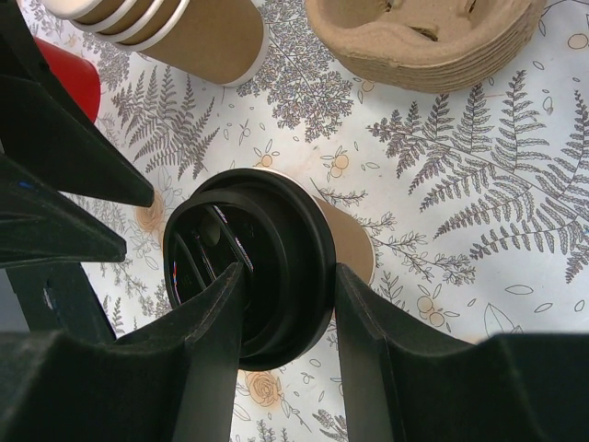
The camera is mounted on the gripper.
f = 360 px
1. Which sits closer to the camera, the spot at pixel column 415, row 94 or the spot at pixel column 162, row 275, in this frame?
the spot at pixel column 415, row 94
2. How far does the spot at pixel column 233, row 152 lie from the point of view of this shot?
292 millimeters
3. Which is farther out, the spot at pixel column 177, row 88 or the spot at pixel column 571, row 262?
the spot at pixel column 177, row 88
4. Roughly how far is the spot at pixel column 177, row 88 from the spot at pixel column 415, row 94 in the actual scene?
216 millimeters
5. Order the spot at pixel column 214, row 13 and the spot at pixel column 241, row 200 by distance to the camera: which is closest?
the spot at pixel column 241, row 200
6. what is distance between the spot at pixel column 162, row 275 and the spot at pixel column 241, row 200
213 millimeters
